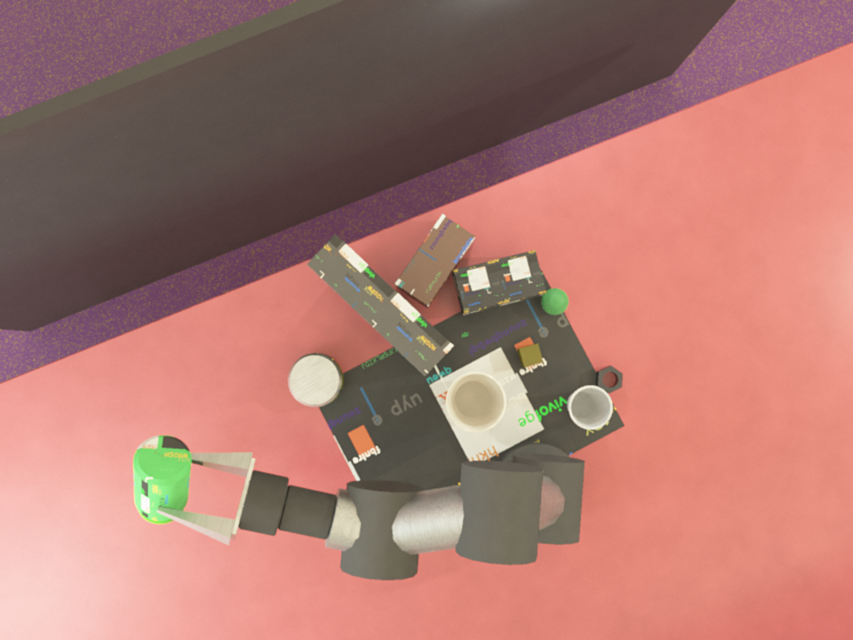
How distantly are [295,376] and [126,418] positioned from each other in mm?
287

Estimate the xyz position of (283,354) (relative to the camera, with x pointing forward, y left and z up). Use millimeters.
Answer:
(1406, 230, -55)

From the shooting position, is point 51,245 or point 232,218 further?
point 232,218

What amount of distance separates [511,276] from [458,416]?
0.761ft

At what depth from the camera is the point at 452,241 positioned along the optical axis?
1.344 m

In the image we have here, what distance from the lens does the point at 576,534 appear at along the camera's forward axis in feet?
4.086

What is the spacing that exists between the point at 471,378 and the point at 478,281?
152 millimetres

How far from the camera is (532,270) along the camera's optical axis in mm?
1337

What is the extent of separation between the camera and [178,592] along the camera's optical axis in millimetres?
1389

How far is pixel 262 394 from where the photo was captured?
140.3 centimetres

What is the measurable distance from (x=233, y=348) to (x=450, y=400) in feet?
1.192

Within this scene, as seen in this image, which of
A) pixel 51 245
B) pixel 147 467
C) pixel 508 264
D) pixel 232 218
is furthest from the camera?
pixel 232 218

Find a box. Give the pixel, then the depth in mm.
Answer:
(434, 260), 1343 mm

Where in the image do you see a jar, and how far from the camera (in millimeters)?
[161, 476], 1083 millimeters

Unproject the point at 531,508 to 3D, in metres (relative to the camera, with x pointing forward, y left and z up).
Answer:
(1.094, -0.132, -0.236)

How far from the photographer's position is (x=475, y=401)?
1.398m

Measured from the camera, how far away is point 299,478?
139.7 centimetres

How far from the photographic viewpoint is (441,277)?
134.1 cm

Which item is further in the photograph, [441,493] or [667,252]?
[667,252]
